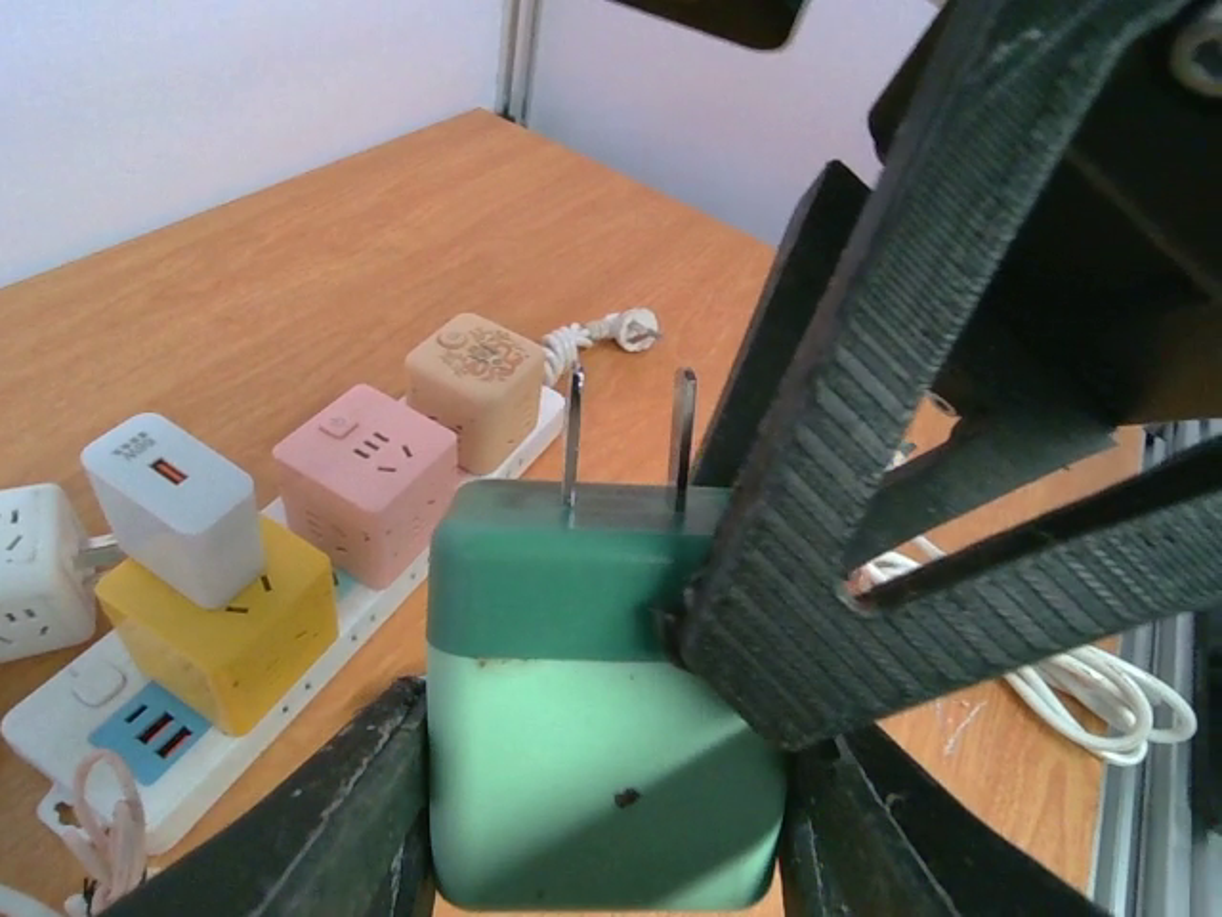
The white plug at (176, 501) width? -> 7.0 centimetres
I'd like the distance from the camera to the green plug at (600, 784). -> 8.0 centimetres
